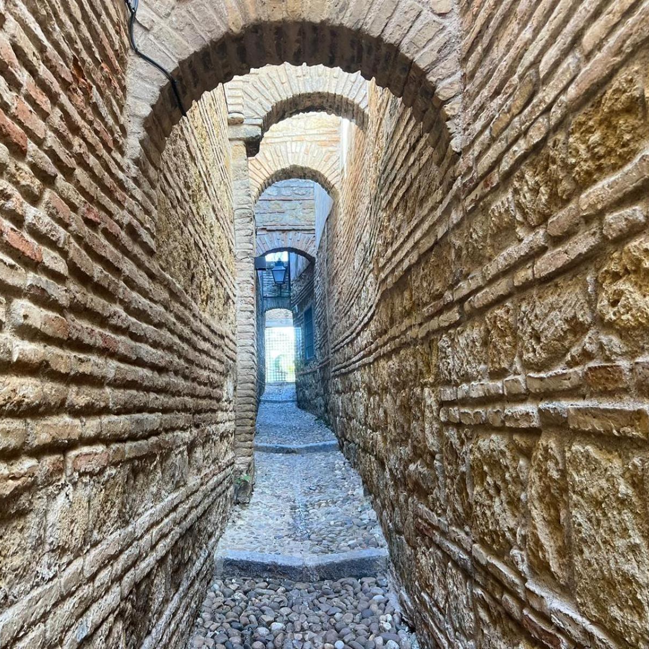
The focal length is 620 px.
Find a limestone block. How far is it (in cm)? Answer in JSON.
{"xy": [547, 512], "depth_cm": 183.4}
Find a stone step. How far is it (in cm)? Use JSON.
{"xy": [303, 565], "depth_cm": 349.4}
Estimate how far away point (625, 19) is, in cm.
158.3
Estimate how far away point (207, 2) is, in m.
2.399
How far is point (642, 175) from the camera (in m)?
1.535
